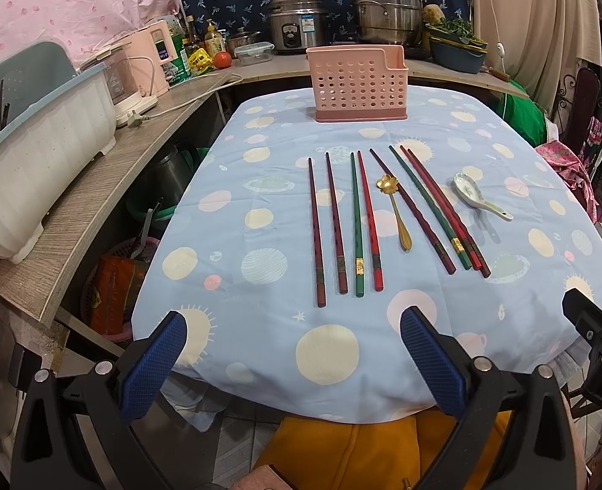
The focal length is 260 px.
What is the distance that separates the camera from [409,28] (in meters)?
0.650

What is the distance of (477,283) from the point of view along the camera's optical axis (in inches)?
8.61

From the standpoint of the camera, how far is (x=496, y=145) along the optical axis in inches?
14.36

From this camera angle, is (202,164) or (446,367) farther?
(202,164)

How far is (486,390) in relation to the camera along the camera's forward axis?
0.053 meters

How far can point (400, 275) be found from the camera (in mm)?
240

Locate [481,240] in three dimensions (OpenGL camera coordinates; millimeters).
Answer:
(209, 3, -250)

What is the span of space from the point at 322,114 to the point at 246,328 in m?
0.414

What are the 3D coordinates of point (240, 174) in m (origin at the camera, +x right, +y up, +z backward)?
(-0.093, 0.108, -0.382)

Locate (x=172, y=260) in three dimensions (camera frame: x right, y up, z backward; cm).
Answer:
(-15.4, -2.0, -28.8)

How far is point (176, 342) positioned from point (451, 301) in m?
0.227

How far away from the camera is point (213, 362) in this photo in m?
0.208

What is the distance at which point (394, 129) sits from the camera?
412 mm

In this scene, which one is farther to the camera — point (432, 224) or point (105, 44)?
point (105, 44)

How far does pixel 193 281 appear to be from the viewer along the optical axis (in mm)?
266

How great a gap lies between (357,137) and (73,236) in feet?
1.493

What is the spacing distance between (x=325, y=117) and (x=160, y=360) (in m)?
0.492

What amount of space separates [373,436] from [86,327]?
1.275 feet

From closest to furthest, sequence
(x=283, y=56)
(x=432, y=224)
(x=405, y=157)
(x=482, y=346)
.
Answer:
(x=482, y=346) < (x=432, y=224) < (x=405, y=157) < (x=283, y=56)

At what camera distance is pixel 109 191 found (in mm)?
289

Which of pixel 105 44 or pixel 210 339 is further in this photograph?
pixel 105 44

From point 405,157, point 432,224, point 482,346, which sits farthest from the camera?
point 405,157

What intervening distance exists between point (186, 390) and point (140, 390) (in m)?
0.306
